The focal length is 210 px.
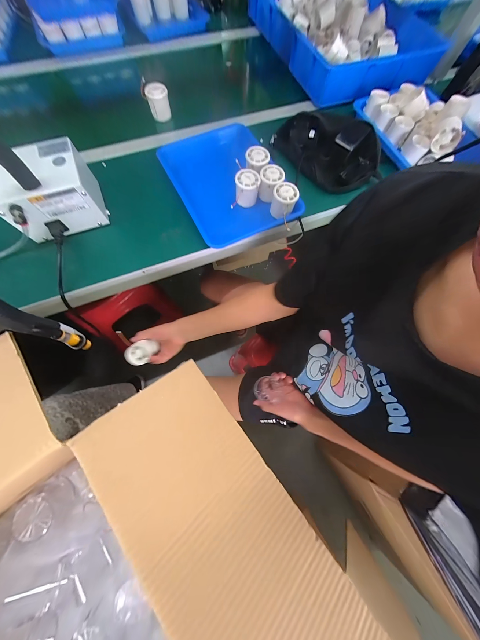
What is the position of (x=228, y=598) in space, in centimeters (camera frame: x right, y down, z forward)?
(-1.2, 30.6, 23.3)

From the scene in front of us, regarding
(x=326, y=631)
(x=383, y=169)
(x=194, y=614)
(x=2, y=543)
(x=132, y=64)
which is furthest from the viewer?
(x=132, y=64)

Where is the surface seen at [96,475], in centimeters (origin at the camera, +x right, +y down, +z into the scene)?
(-16.6, 17.9, 24.3)

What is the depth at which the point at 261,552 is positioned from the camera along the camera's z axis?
0.851ft

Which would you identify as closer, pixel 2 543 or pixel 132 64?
pixel 2 543

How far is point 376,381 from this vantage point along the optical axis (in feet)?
0.979

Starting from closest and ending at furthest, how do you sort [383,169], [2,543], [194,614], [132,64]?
[194,614], [2,543], [383,169], [132,64]

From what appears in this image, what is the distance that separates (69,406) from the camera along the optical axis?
59.8 centimetres

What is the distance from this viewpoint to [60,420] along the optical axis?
564 millimetres

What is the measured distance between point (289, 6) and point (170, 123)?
64.5cm

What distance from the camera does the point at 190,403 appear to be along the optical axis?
1.043ft

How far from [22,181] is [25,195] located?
0.024m

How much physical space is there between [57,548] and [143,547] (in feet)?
0.828

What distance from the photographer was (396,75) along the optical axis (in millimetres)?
595

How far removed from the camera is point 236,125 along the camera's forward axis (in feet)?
1.808

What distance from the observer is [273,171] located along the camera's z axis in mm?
465

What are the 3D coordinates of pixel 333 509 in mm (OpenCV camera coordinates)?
(373, 752, 838)

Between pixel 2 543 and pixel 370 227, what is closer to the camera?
pixel 370 227

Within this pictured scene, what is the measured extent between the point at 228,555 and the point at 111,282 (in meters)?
0.488

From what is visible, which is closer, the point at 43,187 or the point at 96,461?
the point at 96,461

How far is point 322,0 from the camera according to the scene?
25.27 inches

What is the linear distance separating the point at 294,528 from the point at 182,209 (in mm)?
612

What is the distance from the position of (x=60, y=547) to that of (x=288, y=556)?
0.366m
